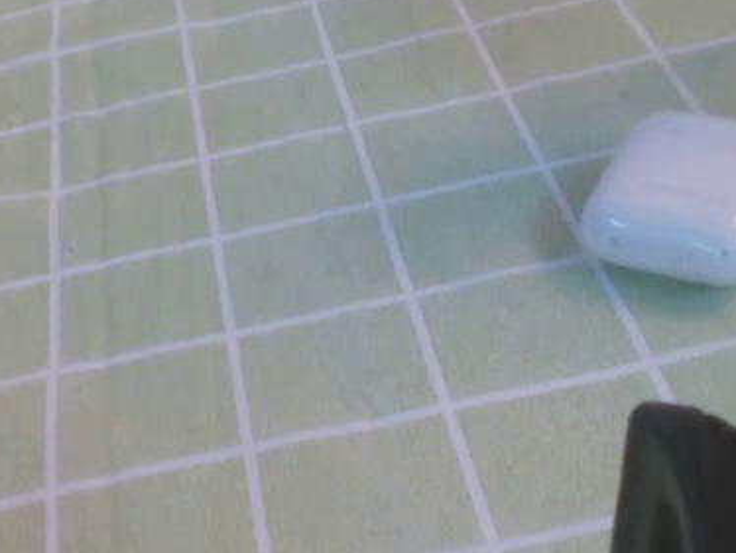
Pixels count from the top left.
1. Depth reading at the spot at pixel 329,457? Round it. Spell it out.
Eleven inches
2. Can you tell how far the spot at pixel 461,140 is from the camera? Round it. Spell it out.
Fourteen inches
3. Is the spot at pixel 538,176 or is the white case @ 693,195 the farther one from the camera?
The spot at pixel 538,176
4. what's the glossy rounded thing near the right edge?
looks like a white earbud case
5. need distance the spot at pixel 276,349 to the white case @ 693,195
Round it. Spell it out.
Four inches
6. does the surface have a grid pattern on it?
yes, pale grid lines
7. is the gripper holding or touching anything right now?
No, it isn't visibly holding or touching any object.
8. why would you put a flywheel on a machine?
It stores rotational energy and smooths out changes in speed.
